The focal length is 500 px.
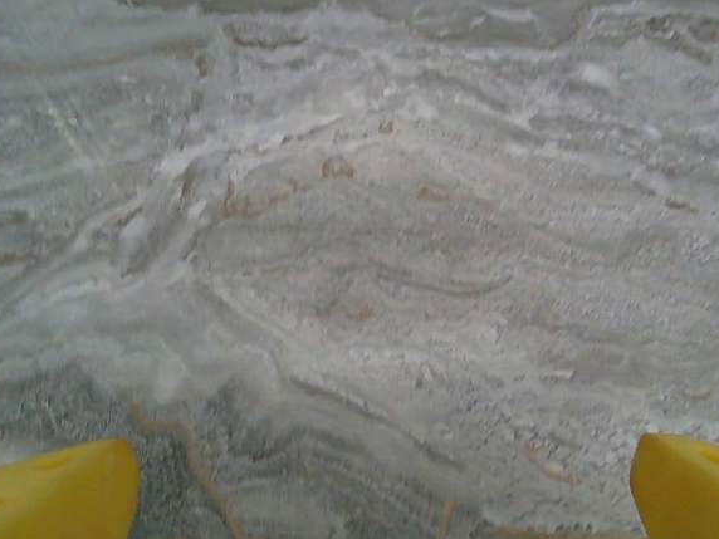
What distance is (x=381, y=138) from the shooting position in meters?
0.224

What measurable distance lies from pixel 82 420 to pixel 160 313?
0.042 meters

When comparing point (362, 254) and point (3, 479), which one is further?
point (362, 254)

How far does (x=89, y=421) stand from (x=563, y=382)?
5.84 inches

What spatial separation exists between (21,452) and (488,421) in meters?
0.142

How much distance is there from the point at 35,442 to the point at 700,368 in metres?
0.208

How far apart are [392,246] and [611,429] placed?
0.095m

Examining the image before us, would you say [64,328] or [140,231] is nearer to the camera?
[64,328]

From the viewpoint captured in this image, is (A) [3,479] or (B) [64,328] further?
(B) [64,328]

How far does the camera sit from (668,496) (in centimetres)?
8.0

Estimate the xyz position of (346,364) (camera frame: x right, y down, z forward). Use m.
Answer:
(-0.004, 0.031, 0.160)

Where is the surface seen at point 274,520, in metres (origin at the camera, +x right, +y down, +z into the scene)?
(-0.023, 0.069, 0.133)

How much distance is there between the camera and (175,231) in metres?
0.199

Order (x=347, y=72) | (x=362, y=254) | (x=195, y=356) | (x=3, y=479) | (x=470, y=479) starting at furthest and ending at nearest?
(x=347, y=72)
(x=362, y=254)
(x=195, y=356)
(x=470, y=479)
(x=3, y=479)

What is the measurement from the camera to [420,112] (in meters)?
0.233

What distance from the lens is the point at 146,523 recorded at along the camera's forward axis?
13.5cm

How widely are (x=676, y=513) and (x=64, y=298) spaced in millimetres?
195

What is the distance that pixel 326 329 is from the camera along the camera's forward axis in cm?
16.8

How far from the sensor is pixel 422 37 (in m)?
0.273

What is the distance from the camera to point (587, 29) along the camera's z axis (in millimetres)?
268

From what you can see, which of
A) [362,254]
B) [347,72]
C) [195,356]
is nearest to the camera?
[195,356]

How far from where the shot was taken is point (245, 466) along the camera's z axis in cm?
14.3

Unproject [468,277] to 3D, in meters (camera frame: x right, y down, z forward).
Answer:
(0.039, 0.003, 0.176)
